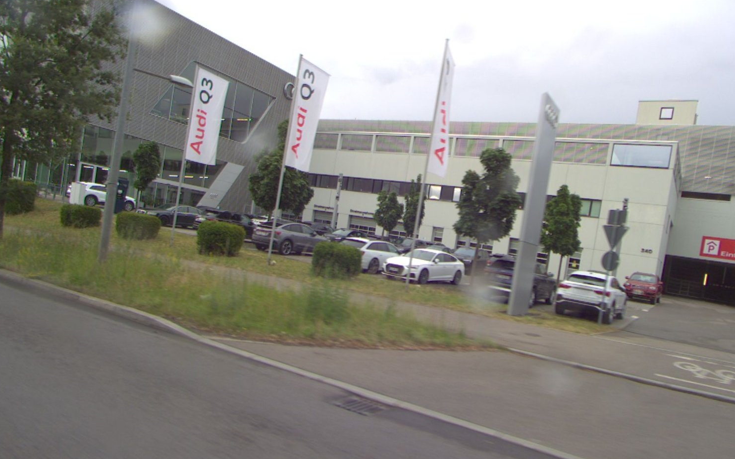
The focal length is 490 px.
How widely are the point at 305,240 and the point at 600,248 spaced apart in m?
28.0

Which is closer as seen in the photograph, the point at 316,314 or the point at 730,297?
the point at 316,314

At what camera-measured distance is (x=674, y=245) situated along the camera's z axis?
49.8 metres

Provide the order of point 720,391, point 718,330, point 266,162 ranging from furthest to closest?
point 266,162, point 718,330, point 720,391

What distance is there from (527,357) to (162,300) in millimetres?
6463

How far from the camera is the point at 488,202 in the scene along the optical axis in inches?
773

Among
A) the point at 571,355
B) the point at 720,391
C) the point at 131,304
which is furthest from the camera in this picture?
the point at 131,304

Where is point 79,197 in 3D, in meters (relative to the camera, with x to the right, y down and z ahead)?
(-17.49, -1.84, 31.19)

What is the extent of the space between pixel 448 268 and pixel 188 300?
14.1 metres

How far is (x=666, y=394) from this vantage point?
6309 millimetres

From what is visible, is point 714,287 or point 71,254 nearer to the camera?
point 71,254

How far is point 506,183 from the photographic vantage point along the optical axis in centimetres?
1945

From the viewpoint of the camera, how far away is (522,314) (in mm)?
13667

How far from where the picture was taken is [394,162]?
53778 millimetres

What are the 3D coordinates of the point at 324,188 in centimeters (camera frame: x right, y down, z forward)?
(-506, -468, 5933)

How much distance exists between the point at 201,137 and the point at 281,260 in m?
6.72

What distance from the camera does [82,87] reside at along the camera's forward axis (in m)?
16.4

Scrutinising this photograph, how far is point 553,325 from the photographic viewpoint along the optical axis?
11.8 meters

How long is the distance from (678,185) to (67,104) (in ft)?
168

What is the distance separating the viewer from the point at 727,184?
47510mm

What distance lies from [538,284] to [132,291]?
13.2 m

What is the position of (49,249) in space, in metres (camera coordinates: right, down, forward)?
(-7.80, 0.49, 12.57)

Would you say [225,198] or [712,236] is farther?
[225,198]
